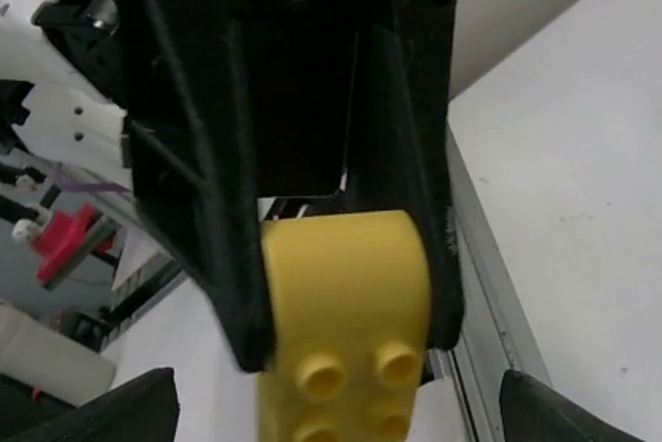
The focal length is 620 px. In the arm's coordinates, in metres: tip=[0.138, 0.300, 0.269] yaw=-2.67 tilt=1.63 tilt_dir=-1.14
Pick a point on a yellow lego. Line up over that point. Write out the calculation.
Yellow lego: at (349, 273)
Spot straight below the gripper: (336, 384)
Gap right in the image ≈ 0.029 m
Gap up in the image ≈ -0.003 m
Image right, in the arm's axes = (cos(yaw), sin(yaw)) = (cos(-2.67), sin(-2.67)) = (-0.891, -0.454)
Image up, in the arm's axes = (-sin(yaw), cos(yaw)) = (0.454, -0.891)
Move = gap right · image right + gap up · image up = 0.029 · (-0.891, -0.454) + (-0.003) · (0.454, -0.891) = (-0.027, -0.010) m
Goal = tip + move = (0.138, 0.300) + (-0.027, -0.010) = (0.111, 0.290) m
Length of the move = √((-0.027)² + (-0.010)²) = 0.029 m
Already lined up (within 0.02 m)? 0.029 ≥ 0.02, so no
